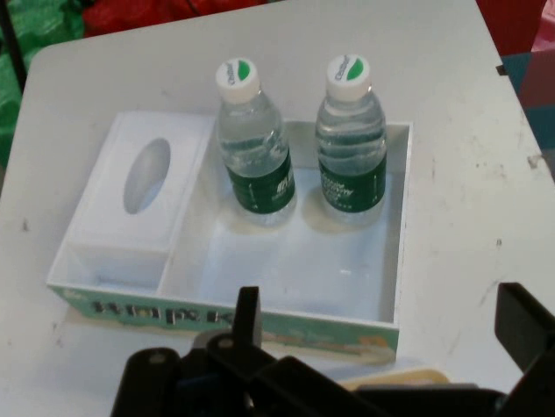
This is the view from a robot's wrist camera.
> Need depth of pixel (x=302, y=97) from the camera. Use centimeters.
63.9 cm
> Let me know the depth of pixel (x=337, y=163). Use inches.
17.5 in
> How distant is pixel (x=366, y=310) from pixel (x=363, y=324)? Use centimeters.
8.6 cm
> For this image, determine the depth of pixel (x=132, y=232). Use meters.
0.481 m
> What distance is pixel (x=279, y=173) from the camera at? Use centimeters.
47.3 cm
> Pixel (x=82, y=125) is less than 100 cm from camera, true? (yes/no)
yes
